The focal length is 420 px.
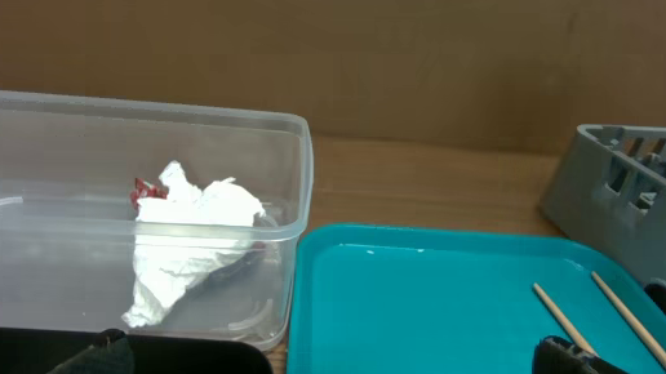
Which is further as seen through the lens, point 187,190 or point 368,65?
point 368,65

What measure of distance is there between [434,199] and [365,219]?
10.0cm

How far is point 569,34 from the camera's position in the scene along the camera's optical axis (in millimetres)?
554

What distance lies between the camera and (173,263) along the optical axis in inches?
11.43

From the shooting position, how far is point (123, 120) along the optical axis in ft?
1.215

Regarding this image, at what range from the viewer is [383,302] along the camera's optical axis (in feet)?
1.097

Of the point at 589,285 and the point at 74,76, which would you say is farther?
the point at 74,76

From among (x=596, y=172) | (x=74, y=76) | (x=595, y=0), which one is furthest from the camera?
(x=74, y=76)

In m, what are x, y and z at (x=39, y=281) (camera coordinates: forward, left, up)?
(0.282, 0.201, -0.065)

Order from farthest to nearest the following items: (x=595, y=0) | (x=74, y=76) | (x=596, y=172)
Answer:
(x=74, y=76), (x=595, y=0), (x=596, y=172)

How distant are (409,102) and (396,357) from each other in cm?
39.8

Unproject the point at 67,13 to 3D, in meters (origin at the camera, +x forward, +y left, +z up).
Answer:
(0.542, 0.339, 0.222)

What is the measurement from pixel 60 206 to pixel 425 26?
1.524 feet

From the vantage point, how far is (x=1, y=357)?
0.757 ft

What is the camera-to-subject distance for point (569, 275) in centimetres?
38.7

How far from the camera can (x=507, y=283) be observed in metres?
0.369

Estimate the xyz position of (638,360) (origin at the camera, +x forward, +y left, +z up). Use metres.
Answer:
(0.306, -0.230, -0.131)

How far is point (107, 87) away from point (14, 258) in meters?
0.408

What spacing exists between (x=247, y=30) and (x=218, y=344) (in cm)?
43.5

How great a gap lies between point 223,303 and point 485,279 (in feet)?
0.744

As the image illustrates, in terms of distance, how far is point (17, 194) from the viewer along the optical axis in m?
0.395

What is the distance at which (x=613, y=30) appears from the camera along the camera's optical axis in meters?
0.552

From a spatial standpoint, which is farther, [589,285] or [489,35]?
[489,35]
